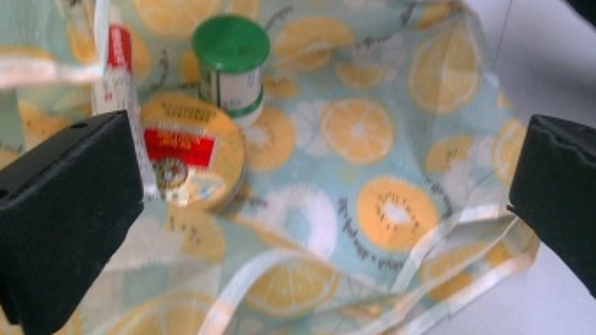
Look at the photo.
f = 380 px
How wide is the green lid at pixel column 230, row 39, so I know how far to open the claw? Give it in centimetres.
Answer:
3.8
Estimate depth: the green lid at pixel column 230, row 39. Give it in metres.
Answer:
0.197
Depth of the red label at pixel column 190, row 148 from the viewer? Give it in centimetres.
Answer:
19.6
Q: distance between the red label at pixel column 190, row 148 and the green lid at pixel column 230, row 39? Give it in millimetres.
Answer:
60
